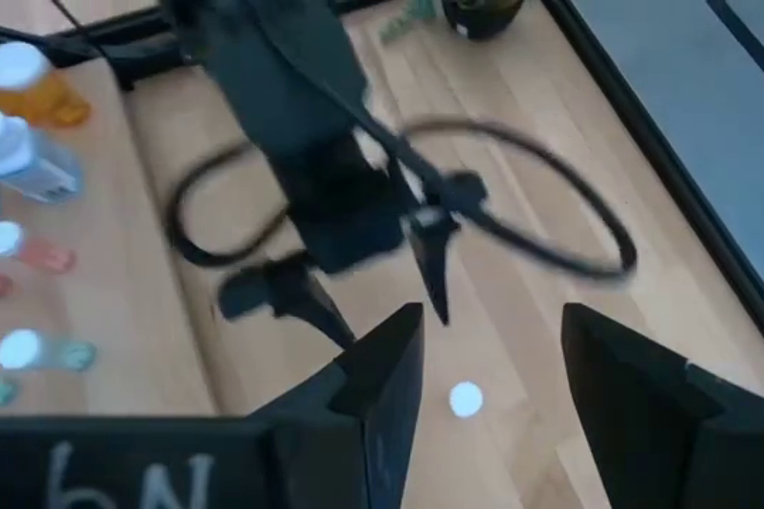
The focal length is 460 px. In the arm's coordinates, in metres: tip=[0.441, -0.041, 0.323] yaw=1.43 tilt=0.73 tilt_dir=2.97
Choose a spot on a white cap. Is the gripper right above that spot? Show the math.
White cap: at (467, 400)
Going straight down, the gripper lands at: (443, 401)
Error right in the picture ≈ 0.021 m
Error up in the picture ≈ 0.001 m
Picture right, in the arm's axes = (cos(yaw), sin(yaw)) = (cos(1.43), sin(1.43)) = (0.140, 0.990)
Picture up, in the arm's axes = (-sin(yaw), cos(yaw)) = (-0.990, 0.140)
Move = error right * picture right + error up * picture up = 0.021 * (0.140, 0.990) + 0.001 * (-0.990, 0.140) = (0.002, 0.021) m
Goal = tip + move = (0.441, -0.041) + (0.002, 0.021) = (0.443, -0.020) m
Distance to move = sqrt(0.002^2 + 0.021^2) = 0.021 m
Lined up (within 0.02 m)? 0.021 >= 0.02, so no
